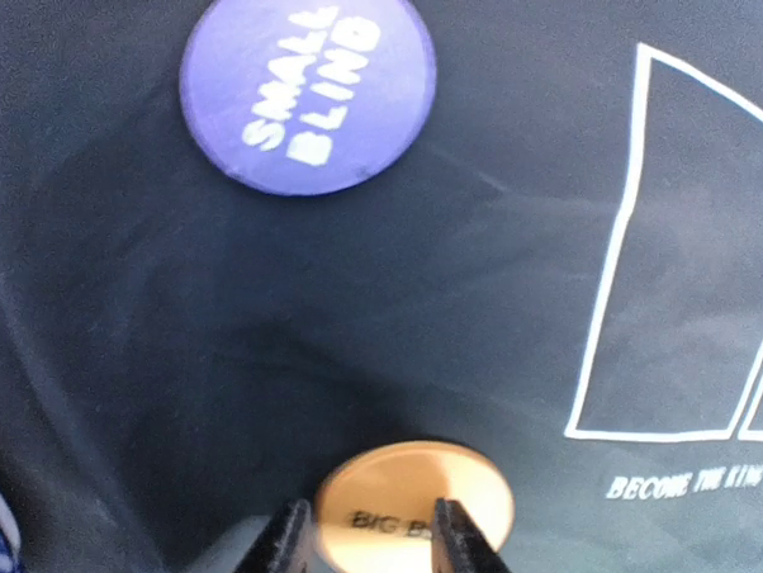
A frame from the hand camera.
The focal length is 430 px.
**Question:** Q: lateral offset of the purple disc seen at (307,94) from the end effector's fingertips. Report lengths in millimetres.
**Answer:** Left 12 mm

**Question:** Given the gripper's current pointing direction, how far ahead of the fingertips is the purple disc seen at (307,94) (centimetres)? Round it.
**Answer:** 2 cm

